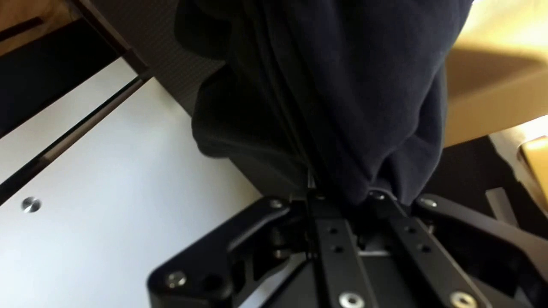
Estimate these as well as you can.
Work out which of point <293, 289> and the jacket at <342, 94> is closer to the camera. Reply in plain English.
Point <293, 289> is in front.
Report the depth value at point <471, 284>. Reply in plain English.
Point <471, 284> sits about 2.9 in away.
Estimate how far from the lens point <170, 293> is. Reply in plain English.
Approximately 3.1 in.
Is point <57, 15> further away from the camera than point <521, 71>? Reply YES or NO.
YES
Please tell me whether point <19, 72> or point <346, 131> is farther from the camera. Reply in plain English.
Point <19, 72> is the more distant one.
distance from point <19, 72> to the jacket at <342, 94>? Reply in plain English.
Looks like 61.4 in.
